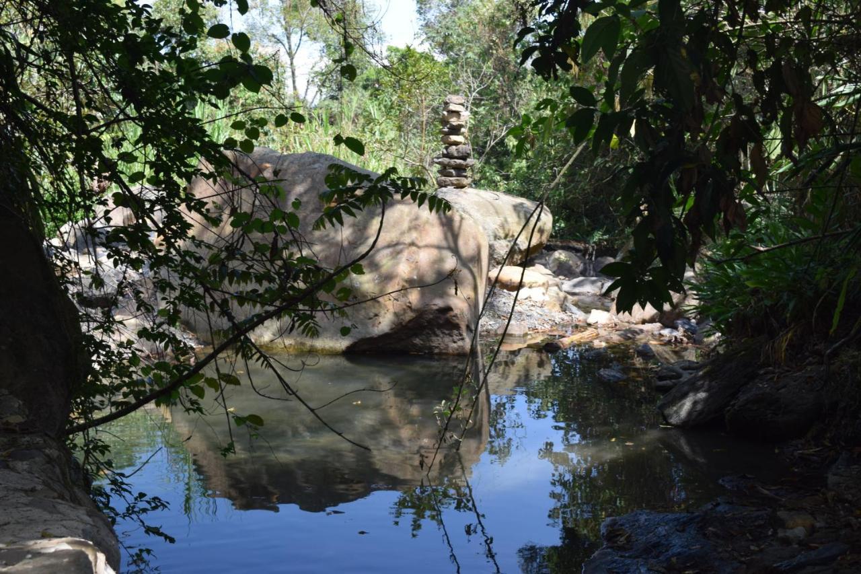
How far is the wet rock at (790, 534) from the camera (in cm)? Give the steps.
Edges: (778, 537), (807, 532)
Actual size ~ 14.0 cm
Size in pixels = sqrt((807 - 778)**2 + (537 - 532)**2) = 29 px
Focal length ~ 830 px
Depth = focal length * actual size / size in pixels = 830 * 14.0 / 29 = 400.7 cm
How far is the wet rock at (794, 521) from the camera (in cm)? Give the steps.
Edges: (780, 520), (815, 521)
Actual size ~ 17.0 cm
Size in pixels = sqrt((815 - 780)**2 + (521 - 520)**2) = 35 px
Depth = focal length * actual size / size in pixels = 830 * 17.0 / 35 = 403.1 cm
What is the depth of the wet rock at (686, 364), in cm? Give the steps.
Edges: (672, 364), (700, 368)
Actual size ~ 27.8 cm
Size in pixels = sqrt((700 - 672)**2 + (368 - 364)**2) = 28 px
Depth = focal length * actual size / size in pixels = 830 * 27.8 / 28 = 824.1 cm
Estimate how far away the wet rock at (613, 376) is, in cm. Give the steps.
Edges: (597, 371), (625, 378)
Actual size ~ 28.8 cm
Size in pixels = sqrt((625 - 597)**2 + (378 - 371)**2) = 29 px
Depth = focal length * actual size / size in pixels = 830 * 28.8 / 29 = 824.3 cm
